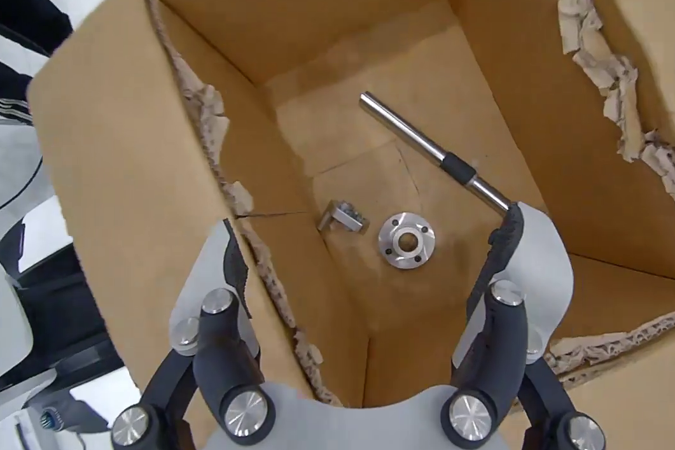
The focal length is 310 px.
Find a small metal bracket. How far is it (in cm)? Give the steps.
Pixel: (341, 212)
Endpoints: (322, 215), (364, 218)
Size in pixels = sqrt((364 - 322)^2 + (218 - 215)^2) = 42 px
Actual size: about 4.3 cm
Distance from the camera = focal length * actual size / size in pixels = 310 * 4.3 / 42 = 31.7 cm
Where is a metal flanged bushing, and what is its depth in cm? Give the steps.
Pixel: (406, 237)
Endpoints: (386, 221), (426, 261)
Size in pixels = sqrt((426 - 386)^2 + (261 - 221)^2) = 57 px
Actual size: about 5.5 cm
Distance from the camera = focal length * actual size / size in pixels = 310 * 5.5 / 57 = 29.9 cm
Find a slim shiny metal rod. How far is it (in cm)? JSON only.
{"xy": [370, 102], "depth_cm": 30.5}
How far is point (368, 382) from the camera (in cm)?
22.2
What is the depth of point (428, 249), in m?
0.292
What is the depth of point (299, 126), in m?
0.322
